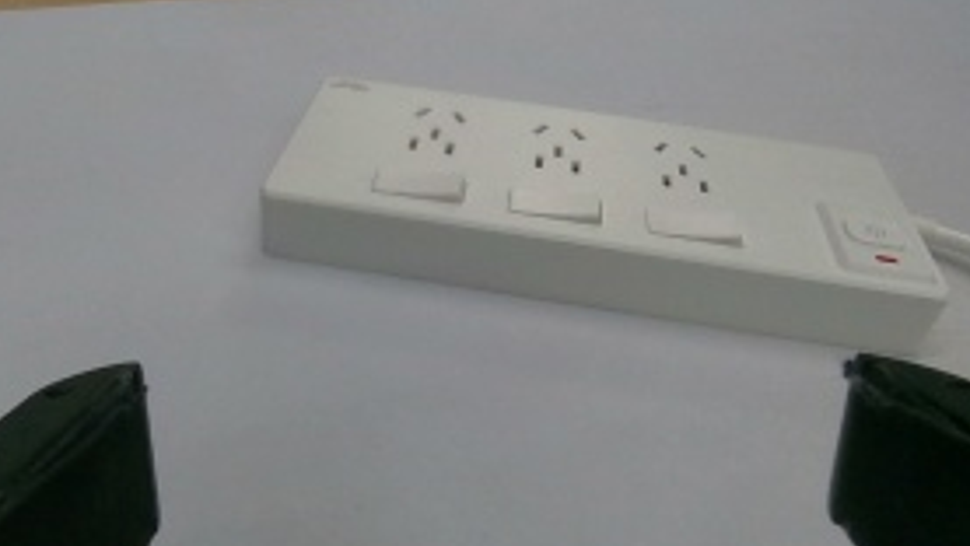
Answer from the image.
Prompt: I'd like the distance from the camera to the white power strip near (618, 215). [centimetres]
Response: 24.4 cm

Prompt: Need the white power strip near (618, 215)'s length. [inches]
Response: 8.3 in

